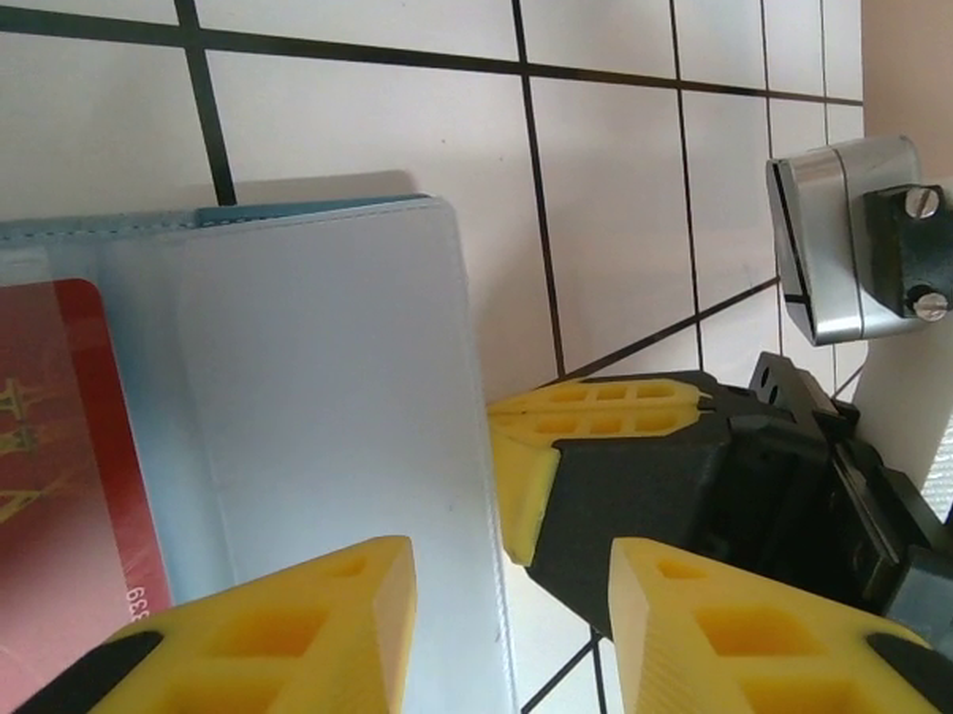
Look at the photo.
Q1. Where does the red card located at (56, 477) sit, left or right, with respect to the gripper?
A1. The answer is left.

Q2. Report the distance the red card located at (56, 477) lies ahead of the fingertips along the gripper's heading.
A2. Approximately 0.009 m.

